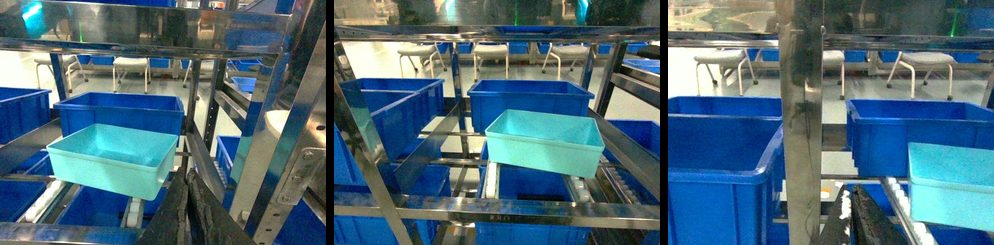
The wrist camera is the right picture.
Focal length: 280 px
Where along the depth axis is the point at <950, 222>, counting from the camera, in cm? Digits only. Answer: 57
Looking at this photo, what's the depth of the point at <714, 187>, in cm? Digits only. Answer: 40
distance from the point at <864, 238> to the point at <678, 190>, in cm? Digits only. Answer: 40
In the actual world, the point at <863, 193> is how far from the point at <853, 120>, in cm? Digits only. Answer: 70
which is nearer, the point at <864, 238> or the point at <853, 120> Answer: point at <864, 238>
The point at <981, 147> to the point at <714, 187>, how far, in cm? Digits only. Answer: 73
Estimate the camera's range to the point at <863, 193>. Answer in cm. Digits only. Answer: 9
Distance of the point at <981, 147> from the lens, in cm? Digits only. Answer: 81
